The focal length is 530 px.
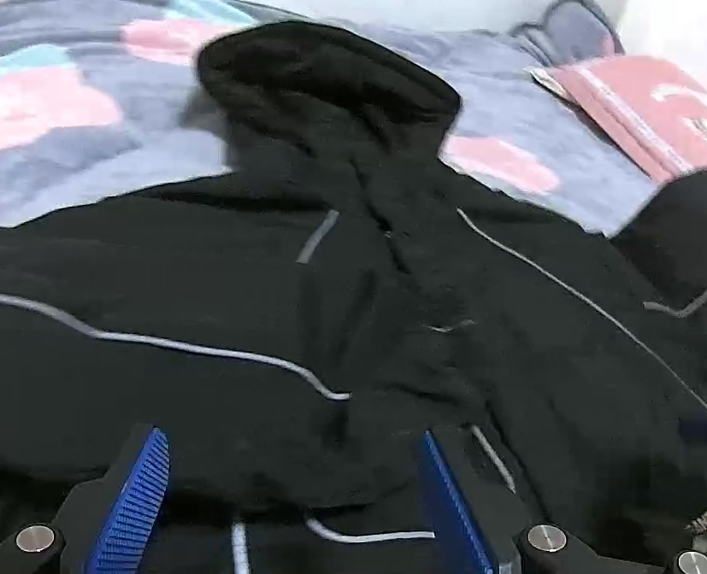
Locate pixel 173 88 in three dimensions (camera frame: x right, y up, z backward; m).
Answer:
(-0.198, 0.226, -0.542)

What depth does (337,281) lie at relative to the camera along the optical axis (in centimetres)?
35.1

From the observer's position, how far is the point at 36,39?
55.7cm

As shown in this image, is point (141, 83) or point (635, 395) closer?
point (635, 395)

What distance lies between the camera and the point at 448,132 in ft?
1.78

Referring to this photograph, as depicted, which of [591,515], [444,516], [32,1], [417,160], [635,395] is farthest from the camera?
[32,1]

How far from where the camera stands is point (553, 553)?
7.2cm

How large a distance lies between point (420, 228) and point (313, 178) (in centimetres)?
9.5

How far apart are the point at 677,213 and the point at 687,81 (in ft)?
2.00

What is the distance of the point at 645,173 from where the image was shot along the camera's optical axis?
777 millimetres

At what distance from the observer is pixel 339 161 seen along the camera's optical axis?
1.444 feet

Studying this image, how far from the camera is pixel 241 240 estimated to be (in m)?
0.35

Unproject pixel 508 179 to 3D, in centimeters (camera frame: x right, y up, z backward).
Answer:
(18.3, 12.5, -59.4)

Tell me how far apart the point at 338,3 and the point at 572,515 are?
0.93 m

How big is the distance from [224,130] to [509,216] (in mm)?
293

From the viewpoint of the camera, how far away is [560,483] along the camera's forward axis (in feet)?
0.89

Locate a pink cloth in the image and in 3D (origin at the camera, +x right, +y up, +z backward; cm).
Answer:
[693,131], at (59.1, 26.5, -74.3)

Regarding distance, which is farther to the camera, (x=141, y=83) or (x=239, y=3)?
(x=239, y=3)
